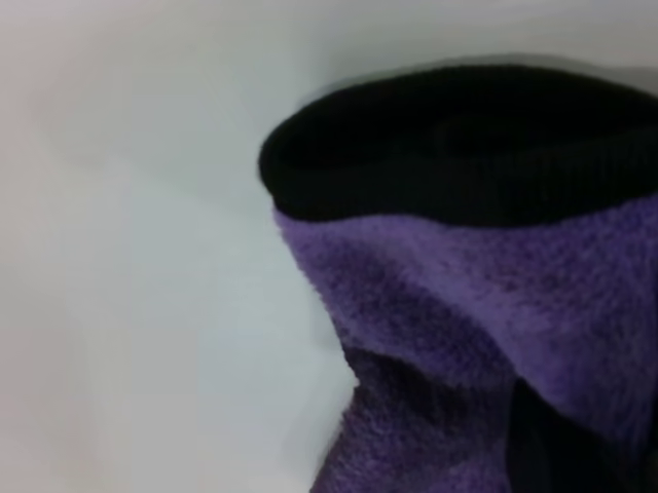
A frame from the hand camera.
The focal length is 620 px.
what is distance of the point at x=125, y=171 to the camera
Looks like 12.8 cm.

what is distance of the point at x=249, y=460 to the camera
Looks like 15.9 cm.

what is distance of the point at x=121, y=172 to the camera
Looks like 12.8 cm.

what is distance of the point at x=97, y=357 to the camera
Looks like 15.5 cm.

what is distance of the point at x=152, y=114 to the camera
Looks like 12.0 cm.

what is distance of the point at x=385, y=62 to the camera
Looks like 10.6 cm.

